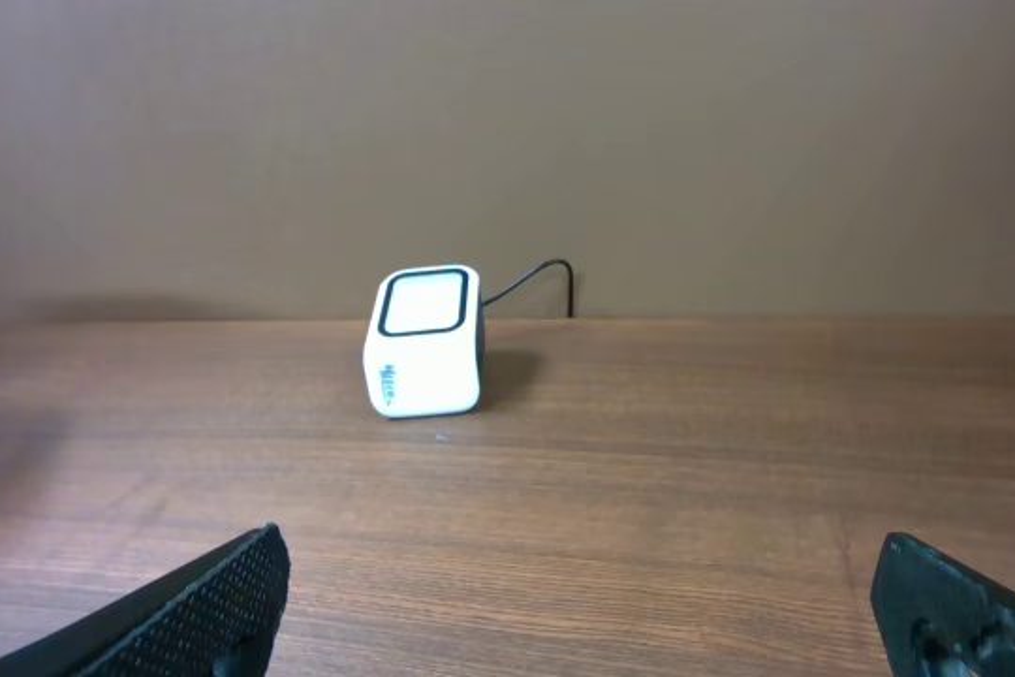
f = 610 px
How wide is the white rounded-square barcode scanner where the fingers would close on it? 92 millimeters
